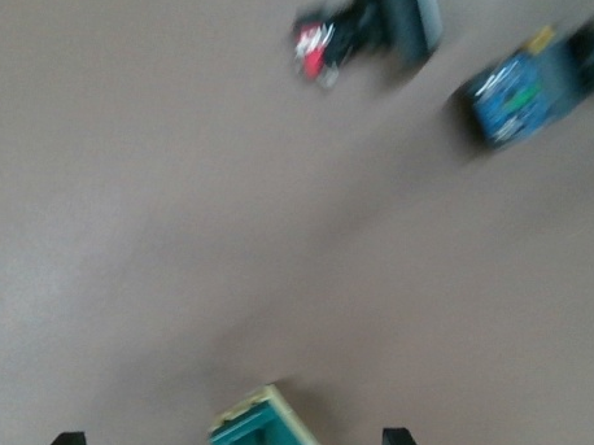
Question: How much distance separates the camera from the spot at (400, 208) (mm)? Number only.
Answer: 274

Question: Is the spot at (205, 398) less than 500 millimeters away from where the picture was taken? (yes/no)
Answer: Yes

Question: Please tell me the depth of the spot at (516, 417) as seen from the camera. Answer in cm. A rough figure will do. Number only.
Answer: 30

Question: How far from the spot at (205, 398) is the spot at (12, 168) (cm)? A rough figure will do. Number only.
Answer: 18

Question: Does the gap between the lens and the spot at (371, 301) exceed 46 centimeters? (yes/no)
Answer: No

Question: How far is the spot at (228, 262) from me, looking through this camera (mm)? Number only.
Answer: 282

